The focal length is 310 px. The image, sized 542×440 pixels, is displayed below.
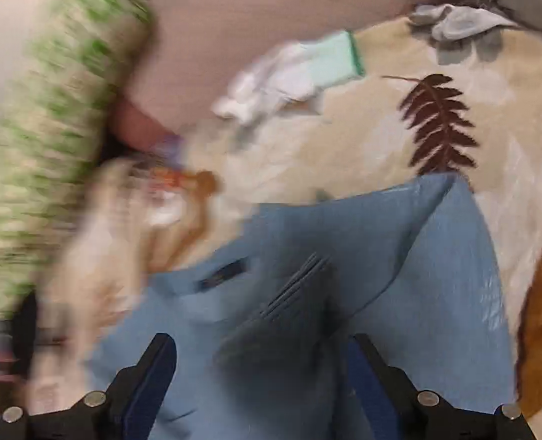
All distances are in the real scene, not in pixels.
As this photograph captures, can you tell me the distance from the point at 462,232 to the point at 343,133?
131 millimetres

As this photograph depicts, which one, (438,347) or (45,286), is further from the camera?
(45,286)

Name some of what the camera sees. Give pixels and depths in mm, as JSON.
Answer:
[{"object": "blue garment", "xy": [302, 313], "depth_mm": 183}]

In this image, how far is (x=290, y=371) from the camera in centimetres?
16.9

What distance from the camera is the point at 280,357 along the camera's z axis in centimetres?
17.1

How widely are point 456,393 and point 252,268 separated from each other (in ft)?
0.536

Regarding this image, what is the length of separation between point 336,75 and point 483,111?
0.444 feet

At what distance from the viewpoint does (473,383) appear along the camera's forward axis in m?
0.118

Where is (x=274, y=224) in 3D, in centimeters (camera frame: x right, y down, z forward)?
(0.3, 0.3, 22.7)

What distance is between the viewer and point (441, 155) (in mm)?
191

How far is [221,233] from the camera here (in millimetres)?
265

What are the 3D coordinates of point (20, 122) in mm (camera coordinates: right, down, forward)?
(-281, -122, 252)

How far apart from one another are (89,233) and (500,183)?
0.479 m

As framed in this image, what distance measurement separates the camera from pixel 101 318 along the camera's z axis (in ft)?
1.090

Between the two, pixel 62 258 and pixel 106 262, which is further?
pixel 62 258

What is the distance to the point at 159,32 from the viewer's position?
276 mm

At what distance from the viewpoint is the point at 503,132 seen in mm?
171
